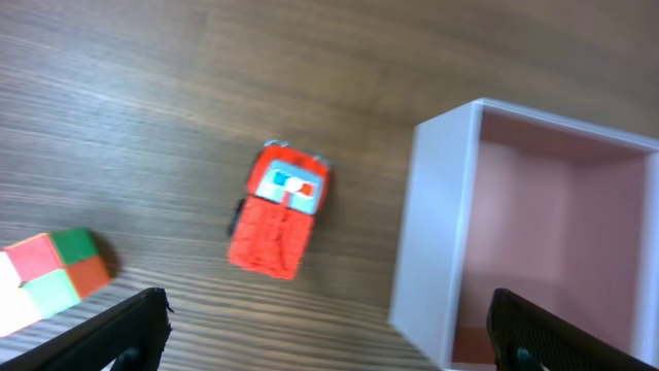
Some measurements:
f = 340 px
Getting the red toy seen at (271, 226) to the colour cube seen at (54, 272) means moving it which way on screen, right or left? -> left
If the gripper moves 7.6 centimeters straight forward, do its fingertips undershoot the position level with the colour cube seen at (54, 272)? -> yes
